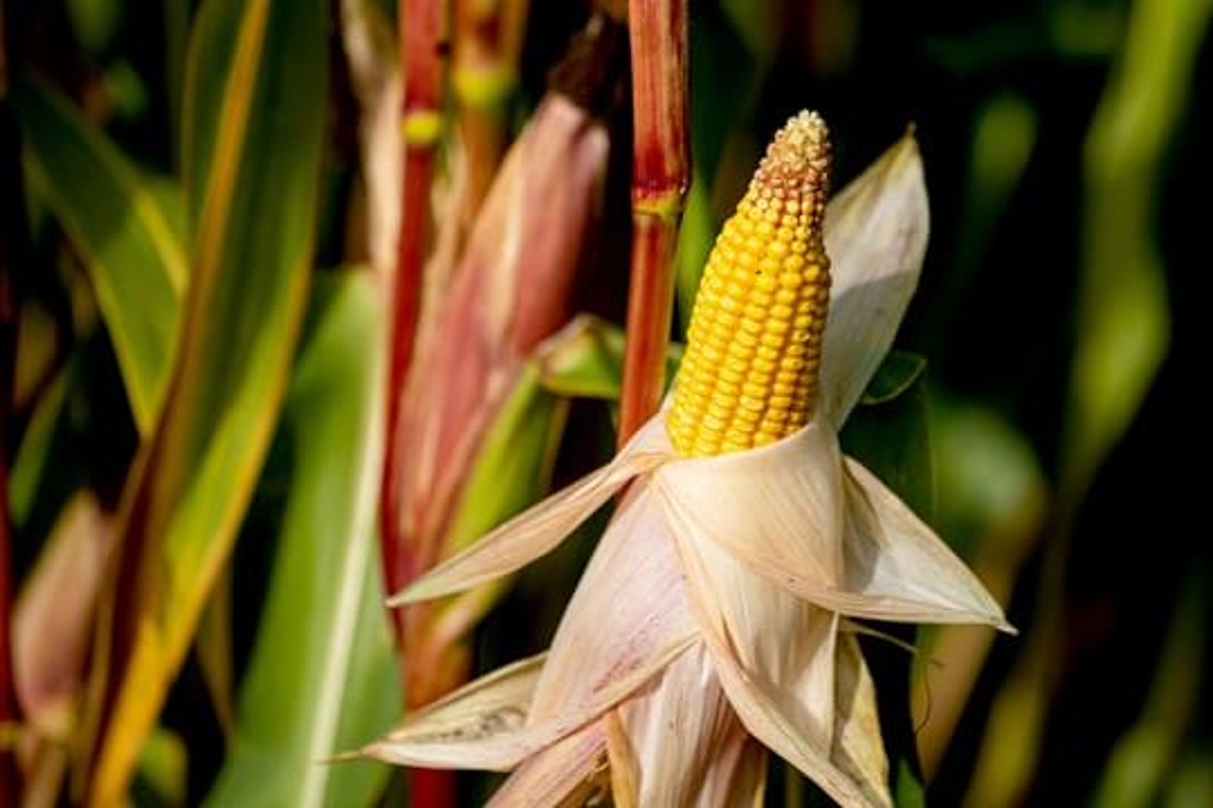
<question>open gripper how much for the corn cob?</question>
<answer>About 0.040 meters</answer>
<question>Distance of the corn cob from the lens?</question>
<answer>About 0.874 meters</answer>
<question>When you look at this picture and think about how far things are from the camera, which would you say is nearer, the pale husk leaf seen at x=870, y=270 or the green leaf seen at x=111, y=239?</question>
<answer>The pale husk leaf</answer>
